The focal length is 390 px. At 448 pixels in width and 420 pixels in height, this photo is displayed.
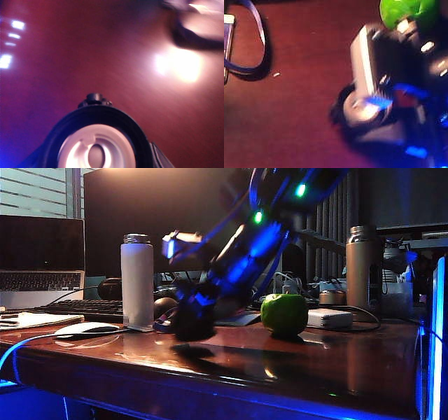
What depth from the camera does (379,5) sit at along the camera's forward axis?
0.579m

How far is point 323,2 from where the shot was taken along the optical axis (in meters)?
0.575

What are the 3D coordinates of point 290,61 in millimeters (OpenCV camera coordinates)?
(-60, -31, 522)

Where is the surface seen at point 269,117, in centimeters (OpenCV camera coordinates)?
(-8.0, 4.0, 48.1)

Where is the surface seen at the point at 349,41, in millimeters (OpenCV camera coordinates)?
(19, -59, 544)

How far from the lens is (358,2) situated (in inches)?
22.82

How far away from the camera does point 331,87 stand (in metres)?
0.506

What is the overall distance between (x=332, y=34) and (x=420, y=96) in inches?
8.15

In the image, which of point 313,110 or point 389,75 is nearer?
point 389,75

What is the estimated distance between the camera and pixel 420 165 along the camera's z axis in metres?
0.464

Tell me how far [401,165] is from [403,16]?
7.30 inches

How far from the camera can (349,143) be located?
472mm

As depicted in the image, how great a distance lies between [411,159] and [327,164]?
9.8 centimetres

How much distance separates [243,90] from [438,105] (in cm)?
24.3

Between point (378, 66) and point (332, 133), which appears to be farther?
point (332, 133)

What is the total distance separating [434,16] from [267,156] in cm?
27.4

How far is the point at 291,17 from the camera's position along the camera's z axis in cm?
55.7

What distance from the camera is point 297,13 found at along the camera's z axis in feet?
1.840

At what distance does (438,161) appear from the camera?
37.0 centimetres

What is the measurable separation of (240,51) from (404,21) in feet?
0.725

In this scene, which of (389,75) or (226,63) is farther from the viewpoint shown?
(226,63)
